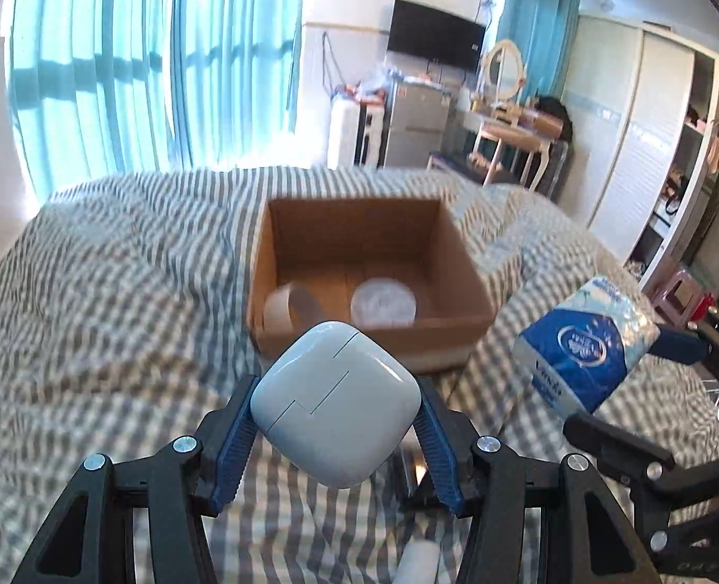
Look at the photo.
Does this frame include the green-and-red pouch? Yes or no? No.
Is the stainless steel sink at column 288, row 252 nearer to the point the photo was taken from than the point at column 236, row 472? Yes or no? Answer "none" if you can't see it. none
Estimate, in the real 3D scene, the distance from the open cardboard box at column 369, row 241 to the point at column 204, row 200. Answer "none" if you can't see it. That's roughly 0.341 m.
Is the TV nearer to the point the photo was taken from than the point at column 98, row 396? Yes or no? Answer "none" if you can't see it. No.
